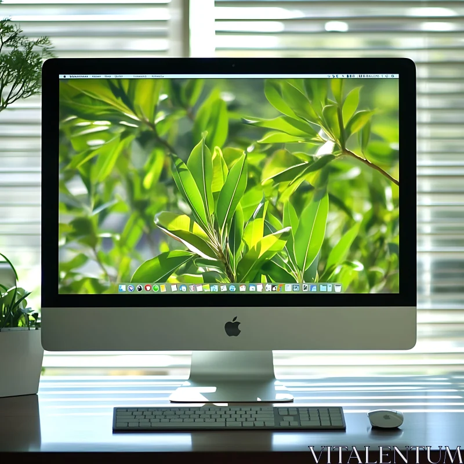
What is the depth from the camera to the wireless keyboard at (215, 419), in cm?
296.5
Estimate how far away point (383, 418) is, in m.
2.96
